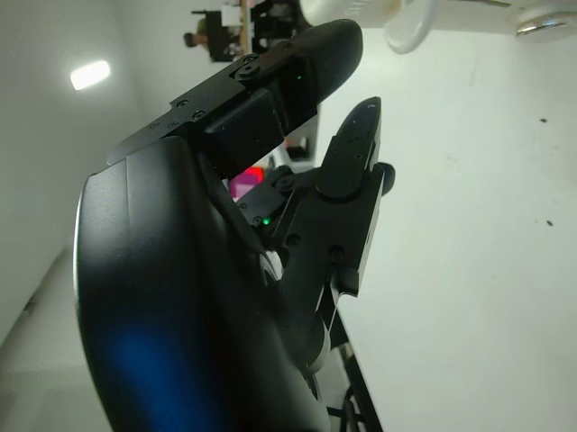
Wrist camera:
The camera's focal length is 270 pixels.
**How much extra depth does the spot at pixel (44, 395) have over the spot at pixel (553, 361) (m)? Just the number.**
2.2

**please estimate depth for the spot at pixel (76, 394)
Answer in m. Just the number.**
2.4

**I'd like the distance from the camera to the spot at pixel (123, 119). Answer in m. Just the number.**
4.0

